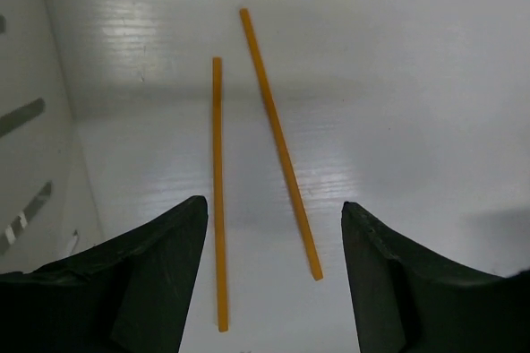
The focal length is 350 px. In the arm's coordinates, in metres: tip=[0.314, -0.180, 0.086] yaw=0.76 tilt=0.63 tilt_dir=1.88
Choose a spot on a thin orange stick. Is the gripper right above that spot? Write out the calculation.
Thin orange stick: pixel (255, 54)
Going straight down, the gripper lands at: (240, 158)
Offset right in the picture ≈ 0.010 m
Offset up in the picture ≈ 0.060 m
Picture right, in the arm's axes = (cos(yaw), sin(yaw)) = (cos(0.76), sin(0.76)) = (0.725, 0.689)
Picture up, in the arm's axes = (-sin(yaw), cos(yaw)) = (-0.689, 0.725)
Move = offset right * picture right + offset up * picture up = 0.010 * (0.725, 0.689) + 0.060 * (-0.689, 0.725) = (-0.034, 0.050) m
Target = tip + move = (0.314, -0.180) + (-0.034, 0.050) = (0.280, -0.130) m
Length of the move = sqrt((-0.034)^2 + 0.050^2) = 0.060 m
Lined up (within 0.02 m)? 0.060 >= 0.02, so no
